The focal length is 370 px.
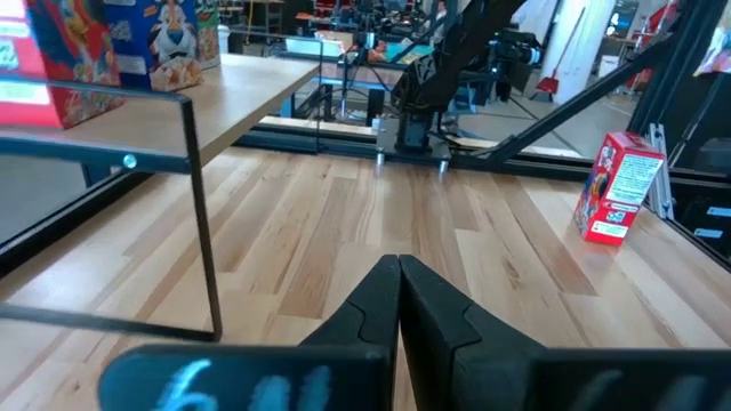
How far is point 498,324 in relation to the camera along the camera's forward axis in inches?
2.58

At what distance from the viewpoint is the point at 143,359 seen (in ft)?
0.113

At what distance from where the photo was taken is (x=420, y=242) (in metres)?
0.425

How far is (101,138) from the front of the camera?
0.218m

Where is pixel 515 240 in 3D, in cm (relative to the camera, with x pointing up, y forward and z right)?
(-3.9, 45.0, 18.0)

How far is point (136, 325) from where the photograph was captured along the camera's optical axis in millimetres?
283

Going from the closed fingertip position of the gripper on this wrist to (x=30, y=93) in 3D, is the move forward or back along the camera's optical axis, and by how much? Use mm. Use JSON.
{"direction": "forward", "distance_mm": 100}

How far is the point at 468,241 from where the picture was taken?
17.21 inches

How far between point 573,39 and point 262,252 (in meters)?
5.461

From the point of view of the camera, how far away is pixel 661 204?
0.548 m

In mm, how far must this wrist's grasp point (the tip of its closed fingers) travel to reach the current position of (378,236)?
318

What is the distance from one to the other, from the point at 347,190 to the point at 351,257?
0.519 feet

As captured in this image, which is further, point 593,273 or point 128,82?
point 593,273

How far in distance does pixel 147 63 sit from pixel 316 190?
10.29 inches

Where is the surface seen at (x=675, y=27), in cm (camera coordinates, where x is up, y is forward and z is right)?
(25.7, 52.0, 43.6)

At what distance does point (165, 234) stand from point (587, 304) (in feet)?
1.429

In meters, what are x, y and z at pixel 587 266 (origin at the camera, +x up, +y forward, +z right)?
(-0.065, 0.411, 0.246)

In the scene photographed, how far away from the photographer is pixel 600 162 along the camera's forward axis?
46.5 cm

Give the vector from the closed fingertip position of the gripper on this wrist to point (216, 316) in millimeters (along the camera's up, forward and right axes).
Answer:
(-60, 160, -121)

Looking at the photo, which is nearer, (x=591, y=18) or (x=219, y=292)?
(x=219, y=292)

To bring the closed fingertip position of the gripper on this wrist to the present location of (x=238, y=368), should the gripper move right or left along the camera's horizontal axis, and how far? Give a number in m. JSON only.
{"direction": "left", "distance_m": 0.022}

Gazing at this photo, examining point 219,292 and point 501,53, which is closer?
point 219,292

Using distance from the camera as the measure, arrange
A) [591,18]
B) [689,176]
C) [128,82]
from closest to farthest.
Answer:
[128,82]
[689,176]
[591,18]

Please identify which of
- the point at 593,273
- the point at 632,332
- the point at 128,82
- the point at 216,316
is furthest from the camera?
the point at 593,273

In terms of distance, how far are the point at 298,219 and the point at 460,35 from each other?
31.5 centimetres

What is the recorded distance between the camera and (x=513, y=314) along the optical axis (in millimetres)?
333

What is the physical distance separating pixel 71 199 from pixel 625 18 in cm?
576.9
